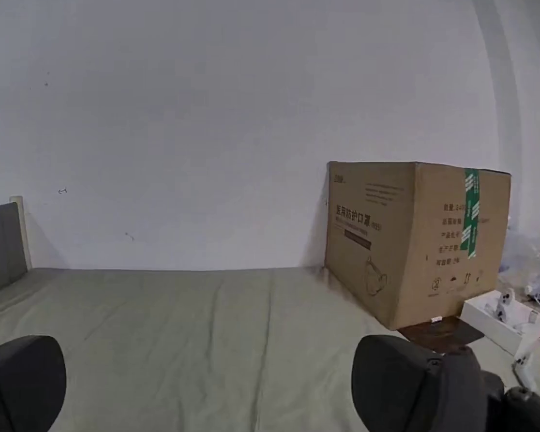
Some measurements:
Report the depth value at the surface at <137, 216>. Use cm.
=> 113.5 cm
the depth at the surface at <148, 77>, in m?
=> 1.039 m
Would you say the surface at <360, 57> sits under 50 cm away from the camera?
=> No
